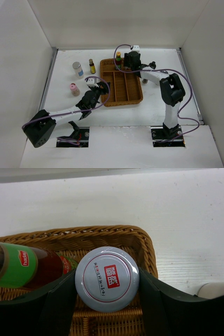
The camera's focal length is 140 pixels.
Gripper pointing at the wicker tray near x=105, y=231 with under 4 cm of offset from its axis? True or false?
True
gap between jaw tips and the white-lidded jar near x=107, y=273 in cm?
2
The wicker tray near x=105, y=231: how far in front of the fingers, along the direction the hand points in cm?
8
